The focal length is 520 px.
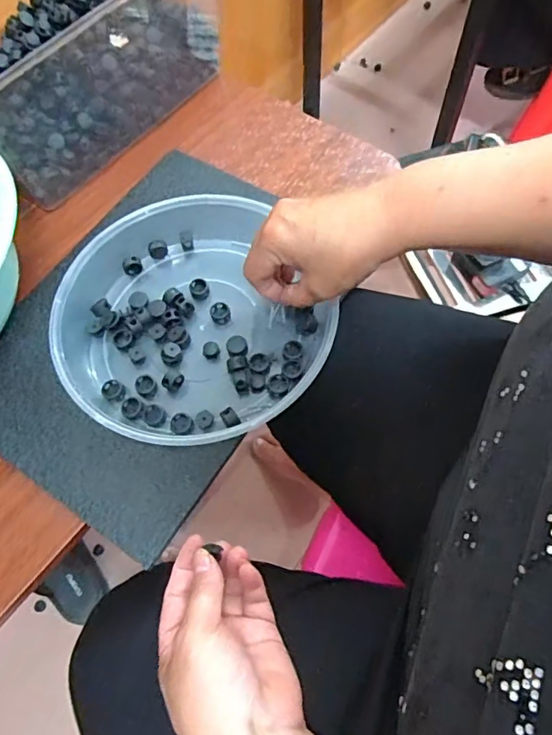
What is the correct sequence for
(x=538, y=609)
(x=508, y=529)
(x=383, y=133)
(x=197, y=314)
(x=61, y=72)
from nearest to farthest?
(x=538, y=609), (x=508, y=529), (x=197, y=314), (x=61, y=72), (x=383, y=133)

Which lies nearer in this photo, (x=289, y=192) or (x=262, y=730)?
(x=262, y=730)

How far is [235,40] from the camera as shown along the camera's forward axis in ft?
4.063

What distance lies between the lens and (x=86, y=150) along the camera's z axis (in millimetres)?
569

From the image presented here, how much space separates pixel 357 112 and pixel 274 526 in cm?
113.3

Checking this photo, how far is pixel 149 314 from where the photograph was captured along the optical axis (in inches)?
18.00

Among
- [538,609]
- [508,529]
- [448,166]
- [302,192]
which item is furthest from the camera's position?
[302,192]

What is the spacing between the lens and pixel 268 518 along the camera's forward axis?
84.1 cm

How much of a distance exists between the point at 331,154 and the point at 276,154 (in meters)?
0.062

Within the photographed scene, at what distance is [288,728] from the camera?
27.3 cm

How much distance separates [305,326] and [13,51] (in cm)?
47.3

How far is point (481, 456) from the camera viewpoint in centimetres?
19.7

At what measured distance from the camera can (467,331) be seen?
45.6 centimetres

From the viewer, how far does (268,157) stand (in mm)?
566

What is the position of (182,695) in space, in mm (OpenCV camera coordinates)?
(-50, 174, 278)

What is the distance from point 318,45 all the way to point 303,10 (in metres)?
0.105

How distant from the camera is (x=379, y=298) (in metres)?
0.484

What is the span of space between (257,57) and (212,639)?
135.0 centimetres

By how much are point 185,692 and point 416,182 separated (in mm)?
329

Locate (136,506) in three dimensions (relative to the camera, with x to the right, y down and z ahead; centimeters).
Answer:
(-10.5, 10.5, 39.3)

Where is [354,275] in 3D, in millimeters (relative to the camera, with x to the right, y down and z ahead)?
(56, -65, 369)

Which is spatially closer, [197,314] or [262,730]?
[262,730]

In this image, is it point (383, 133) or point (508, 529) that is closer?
point (508, 529)
